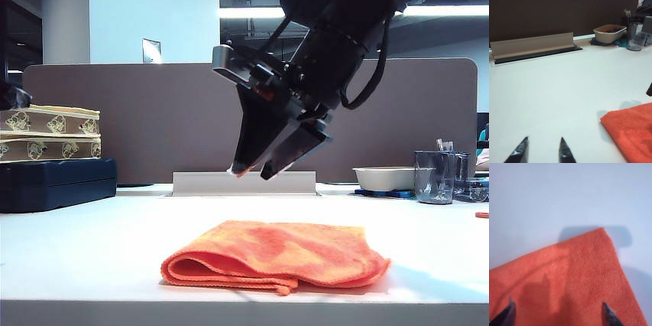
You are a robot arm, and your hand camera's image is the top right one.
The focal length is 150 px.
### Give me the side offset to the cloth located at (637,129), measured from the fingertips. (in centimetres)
Maybe 15.0 cm to the right.

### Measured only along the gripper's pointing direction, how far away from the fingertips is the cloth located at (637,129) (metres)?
Roughly 0.140 m.

